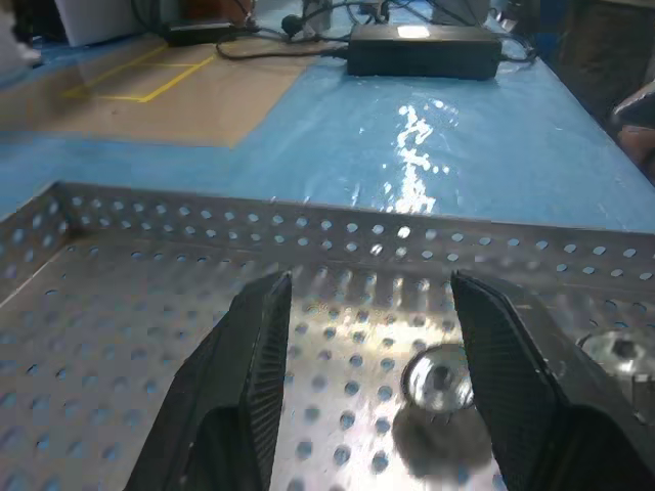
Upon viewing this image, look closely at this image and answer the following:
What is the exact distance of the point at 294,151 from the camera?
357 millimetres

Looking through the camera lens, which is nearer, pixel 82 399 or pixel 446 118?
pixel 82 399

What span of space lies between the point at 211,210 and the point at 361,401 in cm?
14.5

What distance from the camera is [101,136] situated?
38.8 centimetres

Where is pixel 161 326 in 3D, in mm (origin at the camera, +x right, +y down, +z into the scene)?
(-85, 40, 205)

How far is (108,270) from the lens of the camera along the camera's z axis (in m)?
0.24

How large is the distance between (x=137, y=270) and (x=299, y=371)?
12.3cm

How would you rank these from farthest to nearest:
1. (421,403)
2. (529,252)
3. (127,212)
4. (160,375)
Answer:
(127,212) > (529,252) > (160,375) > (421,403)

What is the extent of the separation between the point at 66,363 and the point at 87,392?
0.074 feet

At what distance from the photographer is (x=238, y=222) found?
0.25 meters

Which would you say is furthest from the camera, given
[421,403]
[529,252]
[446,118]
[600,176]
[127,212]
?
[446,118]

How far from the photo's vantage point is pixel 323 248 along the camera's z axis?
0.24 meters

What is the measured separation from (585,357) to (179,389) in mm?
68

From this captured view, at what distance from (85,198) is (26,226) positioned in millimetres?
38

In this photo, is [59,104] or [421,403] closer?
[421,403]

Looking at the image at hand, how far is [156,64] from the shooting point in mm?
592

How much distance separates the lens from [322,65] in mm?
591

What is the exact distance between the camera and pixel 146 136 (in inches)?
15.32

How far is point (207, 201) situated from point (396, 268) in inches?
4.76

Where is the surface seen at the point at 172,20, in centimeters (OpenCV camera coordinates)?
(-27.3, -40.6, 70.2)

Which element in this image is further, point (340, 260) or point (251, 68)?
point (251, 68)

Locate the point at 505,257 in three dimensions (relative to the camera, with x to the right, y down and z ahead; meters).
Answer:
(0.101, 0.005, 0.225)

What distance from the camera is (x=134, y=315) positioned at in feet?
0.69
